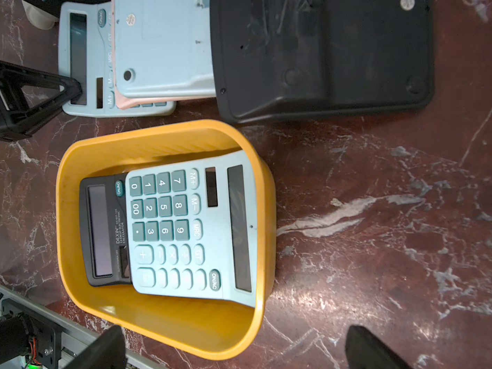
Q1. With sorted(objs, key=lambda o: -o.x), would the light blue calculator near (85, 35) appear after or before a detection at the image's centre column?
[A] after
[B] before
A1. A

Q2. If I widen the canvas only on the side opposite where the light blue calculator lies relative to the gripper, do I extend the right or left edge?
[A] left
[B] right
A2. B

